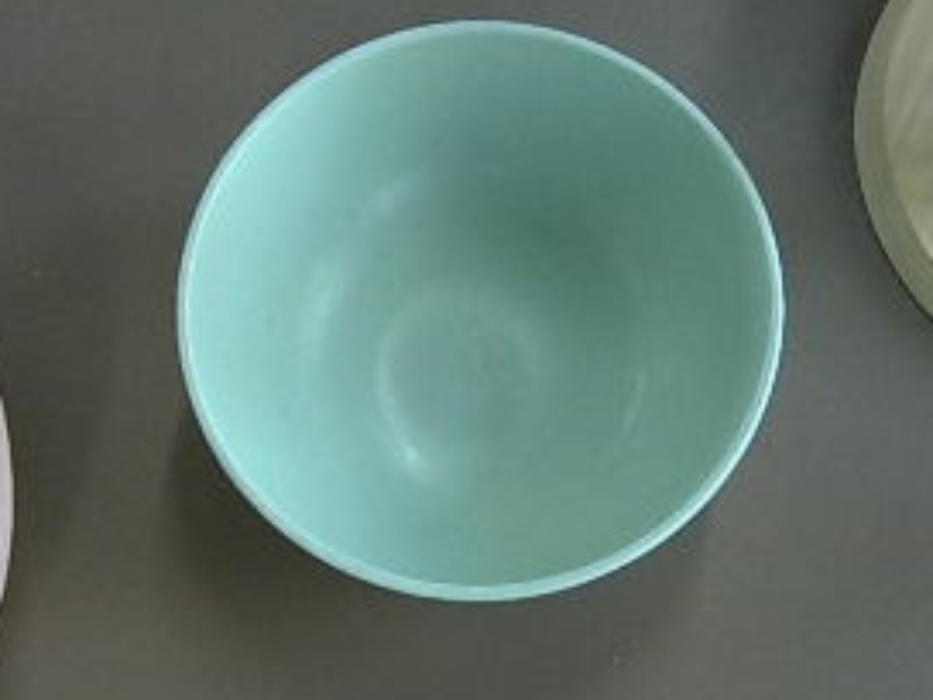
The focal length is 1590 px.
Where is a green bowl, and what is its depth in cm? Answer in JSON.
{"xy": [485, 300], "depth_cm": 39.7}
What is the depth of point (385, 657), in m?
0.393
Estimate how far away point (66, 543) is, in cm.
40.2
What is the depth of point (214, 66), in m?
0.429
